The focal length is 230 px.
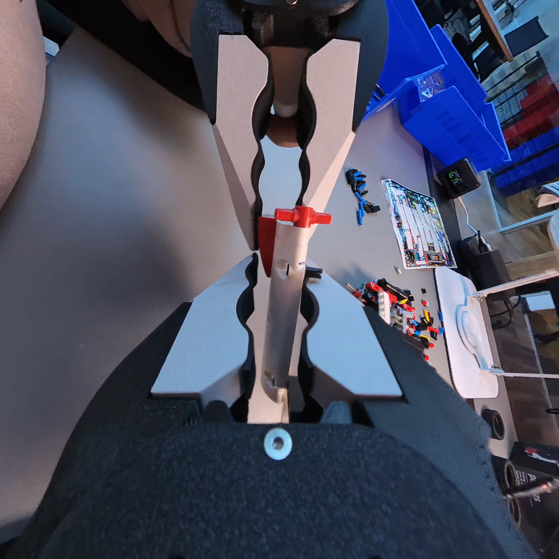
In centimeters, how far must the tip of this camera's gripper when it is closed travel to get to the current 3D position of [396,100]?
57.8

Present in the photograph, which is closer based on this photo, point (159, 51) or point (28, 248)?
point (28, 248)

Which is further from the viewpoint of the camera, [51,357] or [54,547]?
[51,357]

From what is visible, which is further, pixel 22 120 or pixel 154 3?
pixel 154 3

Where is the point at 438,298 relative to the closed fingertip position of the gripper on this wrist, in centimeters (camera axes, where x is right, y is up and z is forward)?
(27.8, -4.7, 25.9)

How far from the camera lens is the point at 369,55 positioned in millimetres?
111

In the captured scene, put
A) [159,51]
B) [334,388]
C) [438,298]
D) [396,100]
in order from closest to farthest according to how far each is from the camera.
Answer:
[334,388], [159,51], [438,298], [396,100]

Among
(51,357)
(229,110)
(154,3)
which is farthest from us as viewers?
(154,3)

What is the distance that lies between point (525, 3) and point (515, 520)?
6936 millimetres

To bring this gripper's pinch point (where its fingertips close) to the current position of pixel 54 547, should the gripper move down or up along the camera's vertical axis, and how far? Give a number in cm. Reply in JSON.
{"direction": "down", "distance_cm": 5.8}

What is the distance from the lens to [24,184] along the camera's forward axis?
154mm

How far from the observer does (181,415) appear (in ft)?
0.19

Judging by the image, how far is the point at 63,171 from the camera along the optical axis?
167 mm

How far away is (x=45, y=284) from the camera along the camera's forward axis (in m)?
0.15

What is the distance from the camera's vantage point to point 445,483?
0.04 metres

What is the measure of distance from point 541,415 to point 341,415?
3.75 metres

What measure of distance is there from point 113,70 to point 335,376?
300 millimetres

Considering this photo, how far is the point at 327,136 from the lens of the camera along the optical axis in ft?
0.38

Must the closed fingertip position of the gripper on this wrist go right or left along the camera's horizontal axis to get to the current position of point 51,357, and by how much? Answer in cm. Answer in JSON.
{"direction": "left", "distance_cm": 13.6}

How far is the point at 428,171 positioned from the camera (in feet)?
1.78

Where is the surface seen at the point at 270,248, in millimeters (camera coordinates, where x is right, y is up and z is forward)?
(-5, 16, 121)

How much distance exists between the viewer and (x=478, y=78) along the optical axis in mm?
2782

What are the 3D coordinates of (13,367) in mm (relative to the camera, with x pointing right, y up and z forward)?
(-148, -49, 131)

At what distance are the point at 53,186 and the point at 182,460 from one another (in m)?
0.20

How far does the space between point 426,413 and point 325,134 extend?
0.391 ft

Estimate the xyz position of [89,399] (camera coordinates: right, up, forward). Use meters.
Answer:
(-0.116, -0.074, 0.143)

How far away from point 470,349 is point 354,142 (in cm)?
40.9
